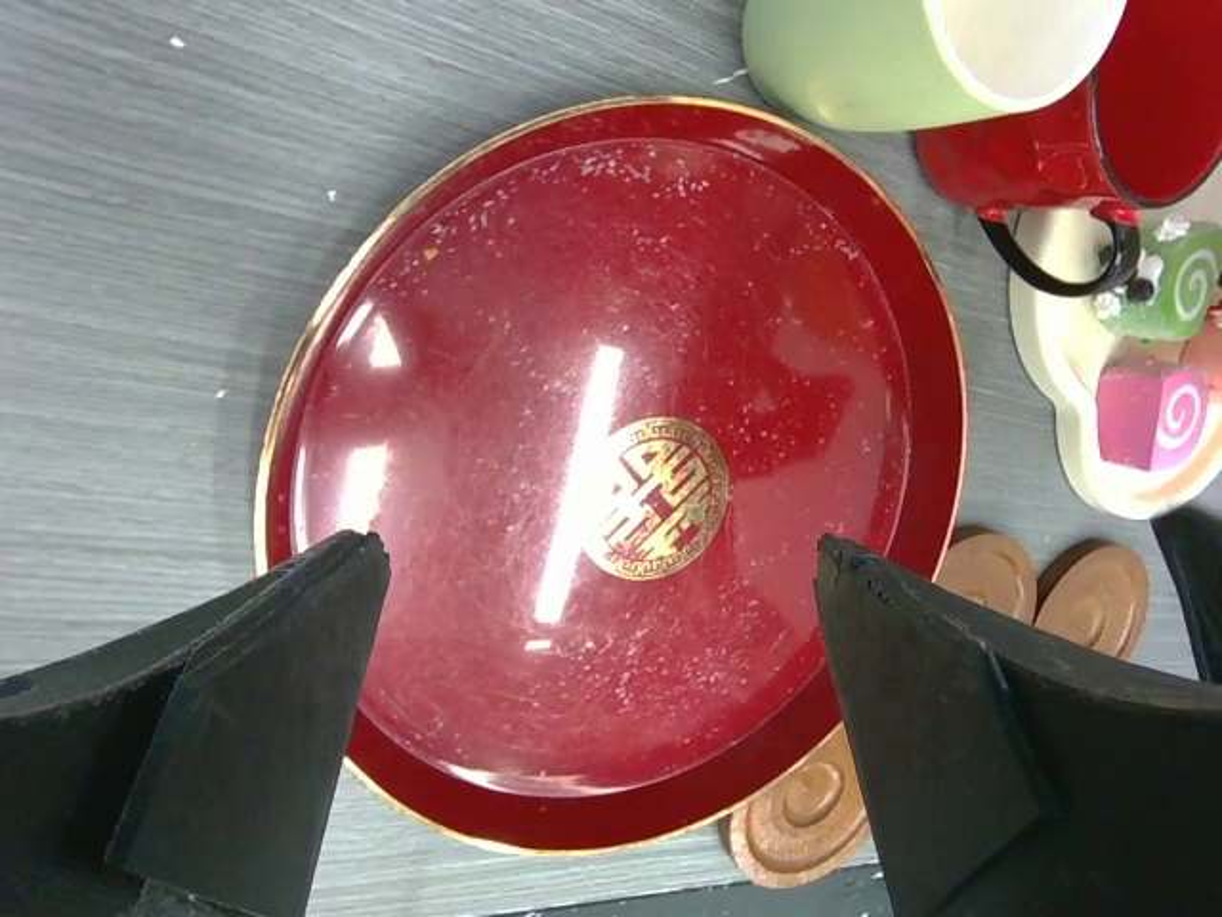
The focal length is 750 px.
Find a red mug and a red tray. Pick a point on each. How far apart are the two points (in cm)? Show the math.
Red mug: pixel (1131, 142), depth ≈ 29.7 cm
Red tray: pixel (642, 354), depth ≈ 29.3 cm
Difference in the image plane ≈ 21.4 cm
Depth difference = 29.7 - 29.3 = 0.4 cm
Total distance = sqrt(difference in the image plane^2 + depth difference^2) = sqrt(21.4^2 + 0.4^2) = 21.4 cm
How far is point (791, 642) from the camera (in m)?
0.364
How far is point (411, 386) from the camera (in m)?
0.260
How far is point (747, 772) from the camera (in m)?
0.354
